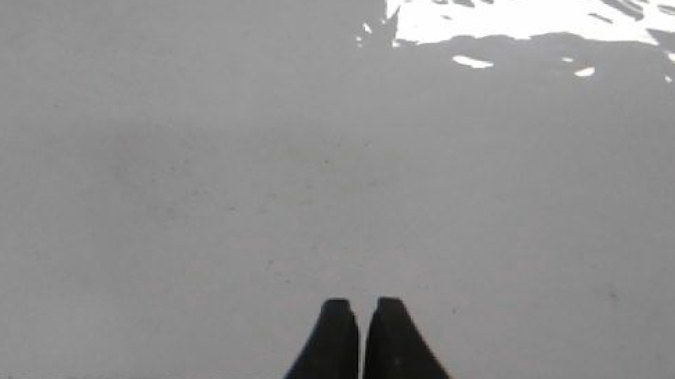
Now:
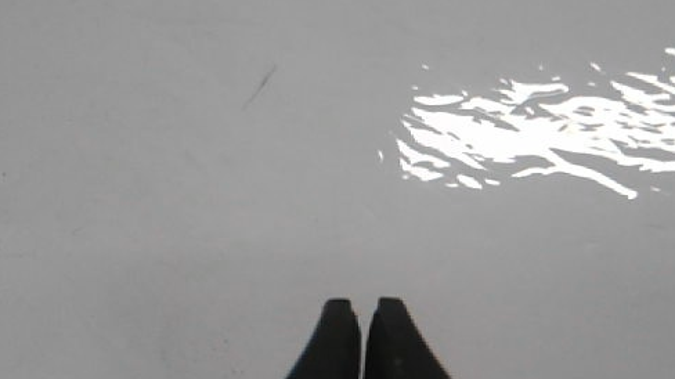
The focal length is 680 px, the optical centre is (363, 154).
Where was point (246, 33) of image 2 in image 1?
out of view
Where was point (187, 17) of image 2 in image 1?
out of view
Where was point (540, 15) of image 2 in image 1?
out of view
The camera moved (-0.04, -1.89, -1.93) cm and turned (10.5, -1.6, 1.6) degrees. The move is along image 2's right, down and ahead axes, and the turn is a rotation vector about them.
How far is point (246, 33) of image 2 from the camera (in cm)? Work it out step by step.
In image 1: out of view, so can't triangulate
Estimated depth ≈ 21.5 cm
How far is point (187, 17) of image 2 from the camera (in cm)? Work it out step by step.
In image 1: out of view, so can't triangulate
Estimated depth ≈ 21.8 cm
